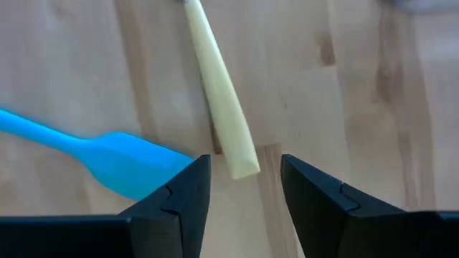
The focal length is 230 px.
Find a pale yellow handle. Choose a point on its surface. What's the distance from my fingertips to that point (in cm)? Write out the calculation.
Where the fingertips would meet: pixel (251, 167), depth ≈ 10.9 cm
Pale yellow handle: pixel (230, 122), depth ≈ 14.3 cm
Forward = object depth - fingertip depth = 14.3 - 10.9 = 3.4 cm
Right of the fingertips ≈ -0.9 cm
Down from the fingertips ≈ -2.1 cm
Total distance = √(forward² + right² + down²) = √(3.4² + (-0.9)² + (-2.1)²) = 4.1 cm
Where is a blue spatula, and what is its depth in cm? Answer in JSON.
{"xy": [133, 165], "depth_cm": 14.6}
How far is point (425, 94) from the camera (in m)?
0.153
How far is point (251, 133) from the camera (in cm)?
15.2
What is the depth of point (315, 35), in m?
0.148
